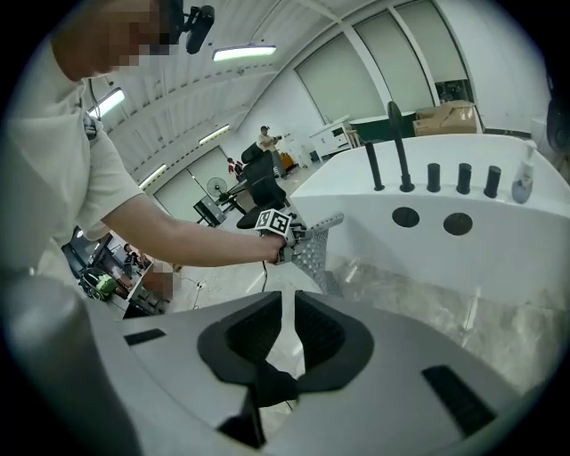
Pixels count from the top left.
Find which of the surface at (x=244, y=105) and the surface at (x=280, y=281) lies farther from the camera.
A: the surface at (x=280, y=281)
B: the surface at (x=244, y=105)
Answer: B
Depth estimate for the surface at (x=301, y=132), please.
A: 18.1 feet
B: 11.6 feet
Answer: B
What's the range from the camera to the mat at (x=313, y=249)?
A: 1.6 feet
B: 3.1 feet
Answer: A
